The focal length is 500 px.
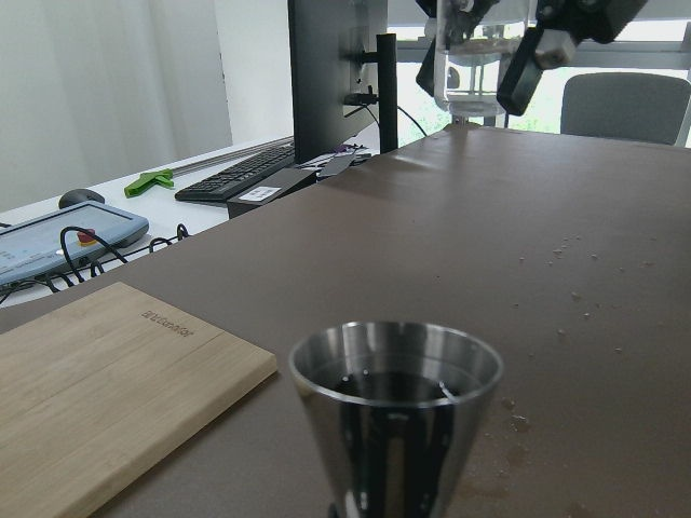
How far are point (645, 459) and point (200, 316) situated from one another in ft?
1.32

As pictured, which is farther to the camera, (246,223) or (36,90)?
(36,90)

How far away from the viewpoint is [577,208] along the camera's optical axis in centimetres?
75.4

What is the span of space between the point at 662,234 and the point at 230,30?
2041mm

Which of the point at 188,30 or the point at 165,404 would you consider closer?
the point at 165,404

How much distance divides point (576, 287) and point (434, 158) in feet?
1.79

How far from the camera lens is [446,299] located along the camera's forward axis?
53.2cm

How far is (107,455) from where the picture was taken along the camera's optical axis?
1.096 ft

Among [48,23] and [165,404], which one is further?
[48,23]

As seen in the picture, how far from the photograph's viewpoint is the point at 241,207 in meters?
0.94

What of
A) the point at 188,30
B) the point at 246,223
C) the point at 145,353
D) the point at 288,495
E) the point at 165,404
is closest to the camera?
the point at 288,495

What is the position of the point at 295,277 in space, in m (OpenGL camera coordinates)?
(-0.059, -0.019, -0.587)

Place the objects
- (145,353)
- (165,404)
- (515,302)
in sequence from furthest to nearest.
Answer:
1. (515,302)
2. (145,353)
3. (165,404)

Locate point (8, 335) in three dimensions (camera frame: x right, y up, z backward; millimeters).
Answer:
(-316, -69, -467)

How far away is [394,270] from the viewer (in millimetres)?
596

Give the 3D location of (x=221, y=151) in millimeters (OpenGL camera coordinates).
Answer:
(-392, 348, -1587)

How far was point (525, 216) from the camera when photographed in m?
0.73

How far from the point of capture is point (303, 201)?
32.32 inches

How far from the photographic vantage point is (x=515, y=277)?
0.57 metres

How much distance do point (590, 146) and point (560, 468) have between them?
93.0 centimetres

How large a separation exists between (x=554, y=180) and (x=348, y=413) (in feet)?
2.69

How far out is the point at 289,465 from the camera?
0.34 meters

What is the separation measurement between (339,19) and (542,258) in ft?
2.02
